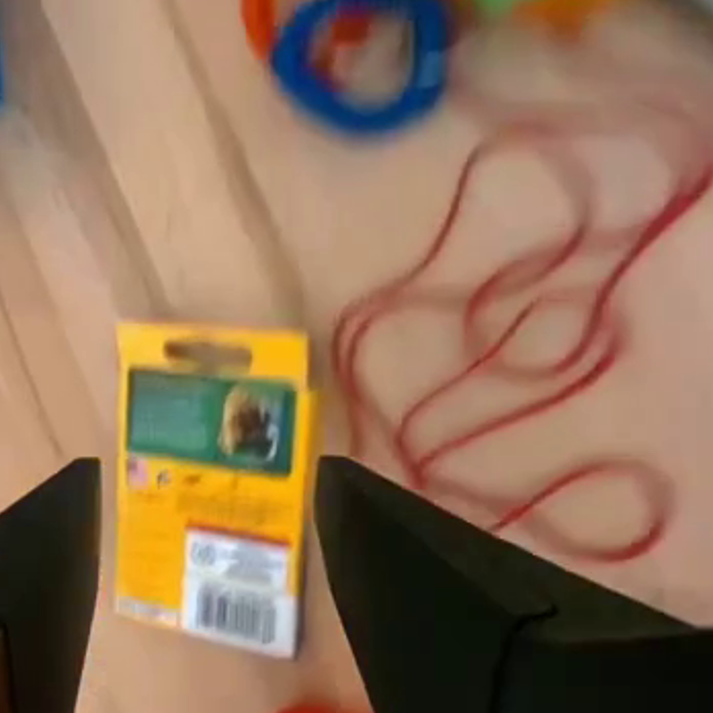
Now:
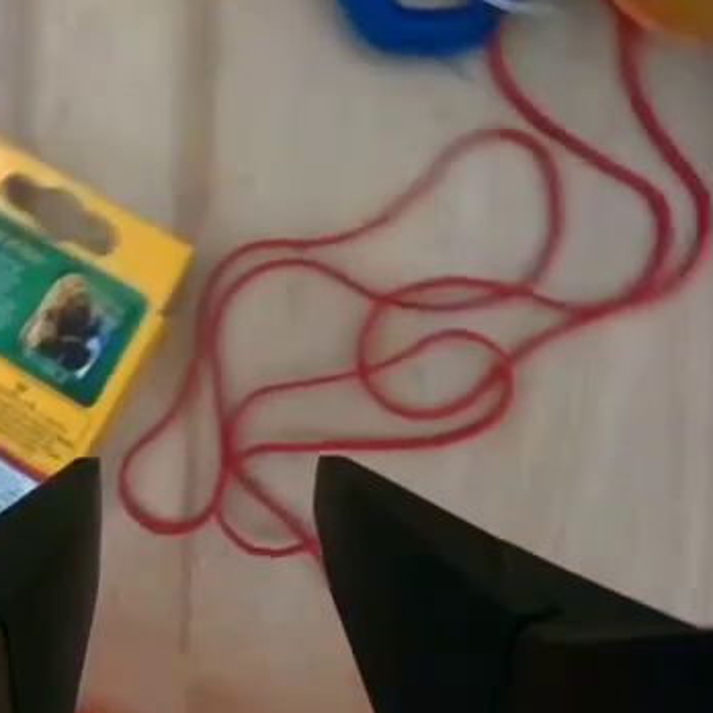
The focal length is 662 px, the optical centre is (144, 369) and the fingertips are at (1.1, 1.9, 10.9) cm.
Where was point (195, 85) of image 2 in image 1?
[257, 224]
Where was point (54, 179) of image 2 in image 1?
[194, 330]
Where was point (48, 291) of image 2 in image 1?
[224, 407]
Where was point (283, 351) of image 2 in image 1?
[416, 372]
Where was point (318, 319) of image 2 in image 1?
[428, 338]
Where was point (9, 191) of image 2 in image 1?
[169, 352]
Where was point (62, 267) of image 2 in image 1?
[225, 386]
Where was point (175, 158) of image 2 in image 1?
[268, 279]
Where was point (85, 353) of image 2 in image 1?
[268, 439]
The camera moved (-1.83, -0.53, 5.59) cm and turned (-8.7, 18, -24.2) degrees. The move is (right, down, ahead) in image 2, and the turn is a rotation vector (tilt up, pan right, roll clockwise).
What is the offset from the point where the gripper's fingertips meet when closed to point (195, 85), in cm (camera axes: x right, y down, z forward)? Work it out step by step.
In image 1: (257, 224)
Lens distortion: small
Without the rotation = (257, 224) rotated by (8.7, -18, 24.2) degrees = (126, 138)
Disparity in x = 126 - 195 = -69 px
Pixels from centre = 126 - 144 = -18 px
Depth = (focal length · move right - pixels from centre · move ahead) / disparity = (662 · (-1.83) - (-18) · 5.59) / (-69) = (-1211.46 - (-100.62)) / (-69) = -1110.84 / (-69) = 16.1 cm
Right of the camera = (x - centre x) · depth / focal length = (195 - 144) · 16.1 / 662 = 1.2 cm
Down from the camera = (y - centre y) · depth / focal length = (85 - 369) · 16.1 / 662 = -6.9 cm
Offset = (right, down, depth) - fingertips = (1.2, -6.9, 16.1) - (1.1, 1.9, 10.9) = (0.1, -8.8, 5.2) cm
Would closing now pinch that exact spot? no
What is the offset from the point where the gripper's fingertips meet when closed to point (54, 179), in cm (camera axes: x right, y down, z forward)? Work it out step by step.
In image 1: (194, 330)
Lens distortion: small
Without the rotation = (194, 330) rotated by (8.7, -18, 24.2) degrees = (22, 208)
Disparity in x = 22 - 54 = -32 px
Pixels from centre = 22 - 144 = -122 px
Depth = (focal length · move right - pixels from centre · move ahead) / disparity = (662 · (-1.83) - (-122) · 5.59) / (-32) = (-1211.46 - (-681.98)) / (-32) = -529.48 / (-32) = 16.5 cm
Right of the camera = (x - centre x) · depth / focal length = (54 - 144) · 16.5 / 662 = -2.2 cm
Down from the camera = (y - centre y) · depth / focal length = (179 - 369) · 16.5 / 662 = -4.7 cm
Offset = (right, down, depth) - fingertips = (-2.2, -4.7, 16.5) - (1.1, 1.9, 10.9) = (-3.3, -6.6, 5.6) cm
Would closing now pinch that exact spot? no
